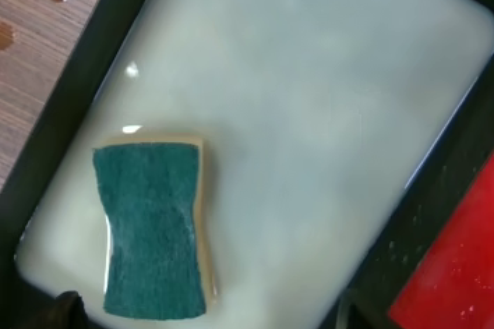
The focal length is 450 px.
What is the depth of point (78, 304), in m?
0.091
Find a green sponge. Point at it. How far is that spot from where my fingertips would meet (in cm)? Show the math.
Where the fingertips would meet: at (208, 315), depth ≈ 9.5 cm
Green sponge: at (148, 169), depth ≈ 22.1 cm
Ahead = object depth − fingertip depth = 22.1 − 9.5 = 12.6 cm
Right of the fingertips ≈ -3.0 cm
Down from the fingertips ≈ -2.7 cm
Straight-line distance = √(ahead² + right² + down²) = √(12.6² + (-3.0)² + (-2.7)²) = 13.2 cm
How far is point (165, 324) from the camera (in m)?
0.257
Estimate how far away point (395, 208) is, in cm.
24.0
